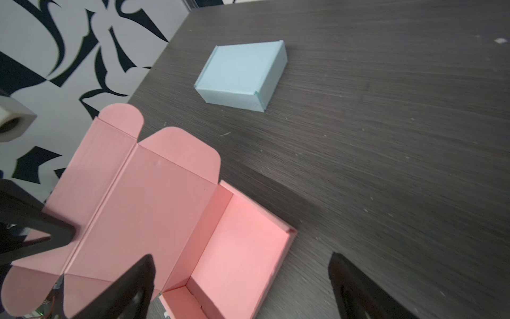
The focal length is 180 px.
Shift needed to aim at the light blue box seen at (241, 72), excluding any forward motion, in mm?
1 mm right / 77 mm up.
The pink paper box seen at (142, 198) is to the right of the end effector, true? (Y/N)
N.
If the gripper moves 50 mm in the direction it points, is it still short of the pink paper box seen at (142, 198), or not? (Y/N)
Y.
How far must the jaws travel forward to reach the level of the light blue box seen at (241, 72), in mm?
279 mm.
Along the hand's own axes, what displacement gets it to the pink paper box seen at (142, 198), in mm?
106 mm left / 33 mm down / 94 mm forward.
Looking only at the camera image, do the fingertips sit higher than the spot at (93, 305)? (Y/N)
Y.
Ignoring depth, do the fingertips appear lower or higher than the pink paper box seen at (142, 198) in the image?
Lower.
